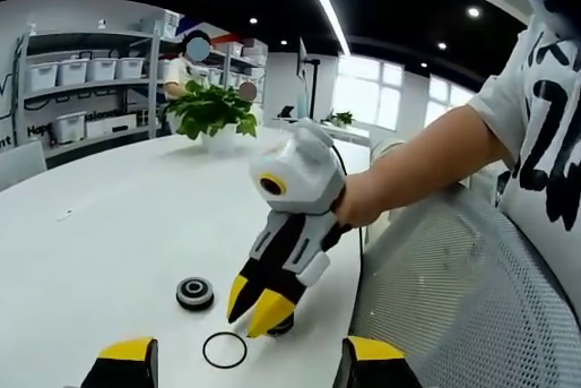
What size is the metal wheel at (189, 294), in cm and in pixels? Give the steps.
Real size ≈ 4.2 cm
Edge pixels: (175, 294), (213, 294)
Size in the image = 213 − 175 = 38 px
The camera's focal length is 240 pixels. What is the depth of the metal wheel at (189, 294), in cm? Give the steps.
Depth = focal length × real size / size in the image = 240 × 4.2 / 38 = 26.5 cm
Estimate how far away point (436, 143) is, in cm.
21.7
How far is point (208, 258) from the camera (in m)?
0.340
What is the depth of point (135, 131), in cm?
211.9
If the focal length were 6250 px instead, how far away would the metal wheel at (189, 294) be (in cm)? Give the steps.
Depth = focal length × real size / size in the image = 6250 × 4.2 / 38 = 690.8 cm
